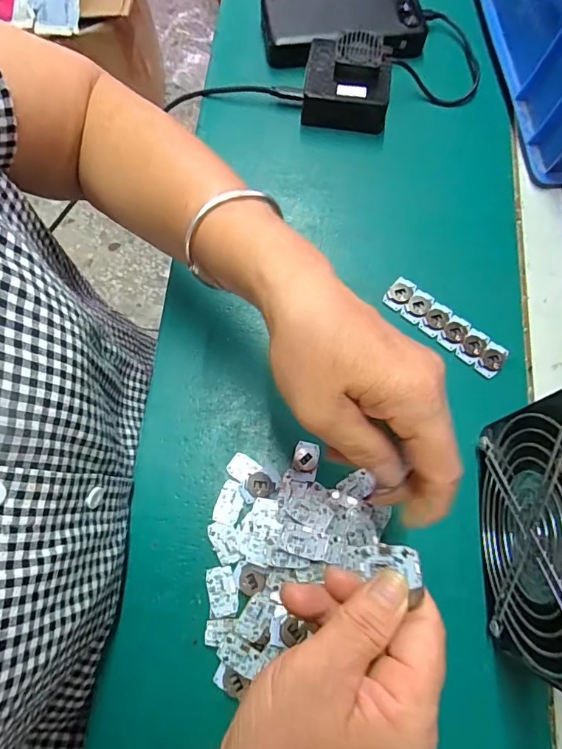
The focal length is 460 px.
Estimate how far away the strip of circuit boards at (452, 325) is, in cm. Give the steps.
Edges: (388, 288), (501, 369)
Actual size ≈ 11.6 cm
Size in pixels = sqrt((501 - 388)^2 + (369 - 288)^2) = 139 px
Depth = focal length * actual size / size in pixels = 460 * 11.6 / 139 = 38.4 cm
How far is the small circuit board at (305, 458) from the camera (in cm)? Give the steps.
Edges: (305, 441), (305, 481)
Actual size ≈ 3.0 cm
Size in pixels = 481 - 441 = 40 px
Depth = focal length * actual size / size in pixels = 460 * 3.0 / 40 = 34.5 cm
